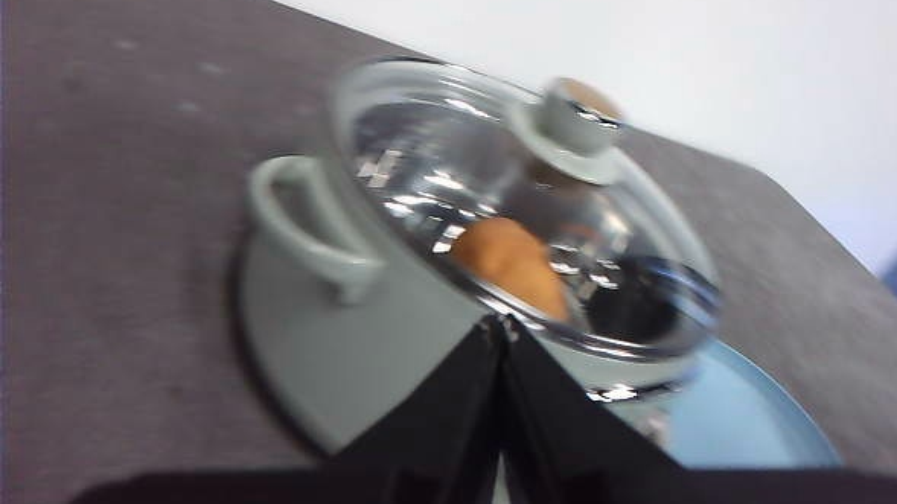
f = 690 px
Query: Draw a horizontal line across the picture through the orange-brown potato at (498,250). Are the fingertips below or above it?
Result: below
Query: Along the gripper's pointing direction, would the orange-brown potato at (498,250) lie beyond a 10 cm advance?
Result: yes
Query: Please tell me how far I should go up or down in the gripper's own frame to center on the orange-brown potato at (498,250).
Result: down 9.0 cm
